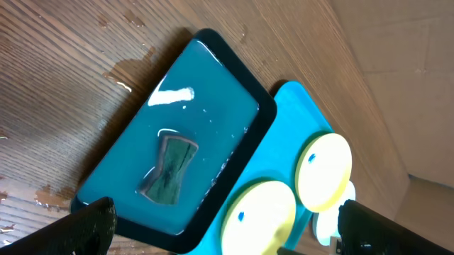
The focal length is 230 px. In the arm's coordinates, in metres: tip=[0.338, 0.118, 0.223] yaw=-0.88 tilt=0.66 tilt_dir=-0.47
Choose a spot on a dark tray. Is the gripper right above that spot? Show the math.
Dark tray: pixel (212, 92)
Spot straight below the gripper: (116, 122)
Gap right in the image ≈ 0.135 m
Gap up in the image ≈ 0.033 m
Image right, in the arm's axes = (cos(yaw), sin(yaw)) = (cos(-0.88), sin(-0.88)) = (0.637, -0.771)
Image up, in the arm's axes = (-sin(yaw), cos(yaw)) = (0.771, 0.637)
Move = gap right × image right + gap up × image up = 0.135 × (0.637, -0.771) + 0.033 × (0.771, 0.637) = (0.111, -0.083) m
New position = tip + move = (0.338, 0.118) + (0.111, -0.083) = (0.449, 0.035) m
Length of the move = √(0.111² + (-0.083)²) = 0.139 m
Lined up (within 0.02 m)? 0.139 ≥ 0.02, so no
